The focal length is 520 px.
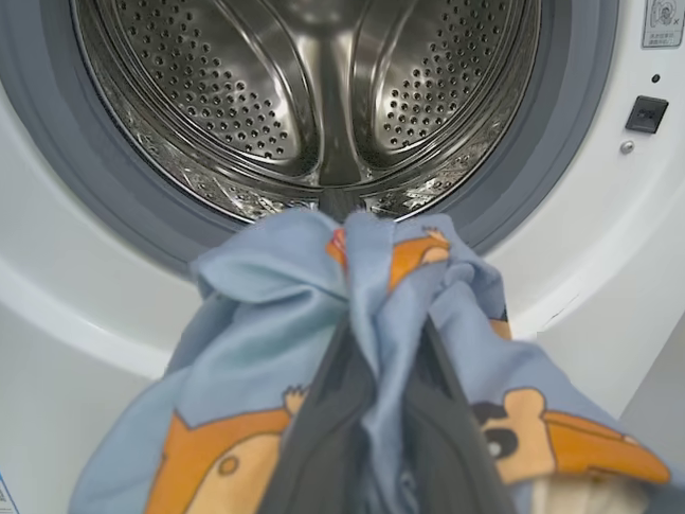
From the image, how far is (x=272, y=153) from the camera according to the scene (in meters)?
0.68

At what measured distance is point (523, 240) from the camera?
0.35m

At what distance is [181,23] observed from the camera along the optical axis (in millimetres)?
591

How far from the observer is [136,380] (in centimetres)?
37.5

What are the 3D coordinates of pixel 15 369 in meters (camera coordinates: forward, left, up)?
(0.360, 0.212, -0.073)

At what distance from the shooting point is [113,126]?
0.35 metres

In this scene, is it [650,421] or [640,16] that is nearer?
[640,16]

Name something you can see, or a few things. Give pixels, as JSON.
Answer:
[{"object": "clothes", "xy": [254, 355]}]

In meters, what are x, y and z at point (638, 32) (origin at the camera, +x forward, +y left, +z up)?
(0.274, -0.169, 0.129)

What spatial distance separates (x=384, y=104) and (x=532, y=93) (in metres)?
0.34

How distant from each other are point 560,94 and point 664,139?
0.08 meters

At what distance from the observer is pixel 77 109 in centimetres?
29.9

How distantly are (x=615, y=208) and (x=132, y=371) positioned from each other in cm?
34.8

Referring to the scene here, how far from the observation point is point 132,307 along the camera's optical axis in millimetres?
365

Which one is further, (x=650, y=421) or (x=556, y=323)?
(x=650, y=421)

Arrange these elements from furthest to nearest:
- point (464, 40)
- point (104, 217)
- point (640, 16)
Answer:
1. point (464, 40)
2. point (104, 217)
3. point (640, 16)

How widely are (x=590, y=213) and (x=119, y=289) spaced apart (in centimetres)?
31.9

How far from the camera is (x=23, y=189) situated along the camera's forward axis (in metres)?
0.31
